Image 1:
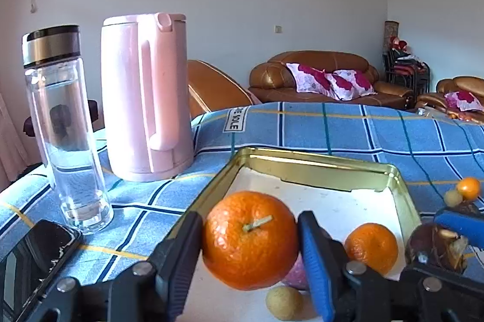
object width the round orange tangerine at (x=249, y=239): 4.0 centimeters
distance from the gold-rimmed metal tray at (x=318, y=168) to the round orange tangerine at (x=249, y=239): 22.9 centimeters
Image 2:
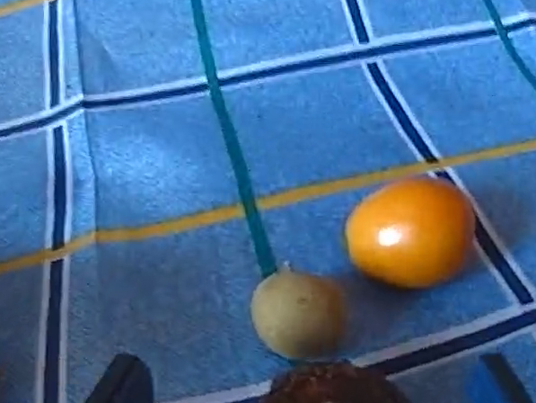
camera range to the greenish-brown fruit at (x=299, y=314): 14.9 centimeters
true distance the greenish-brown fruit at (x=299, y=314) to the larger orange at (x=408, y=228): 4.2 centimeters
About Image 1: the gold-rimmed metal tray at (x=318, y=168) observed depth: 31.3 centimeters
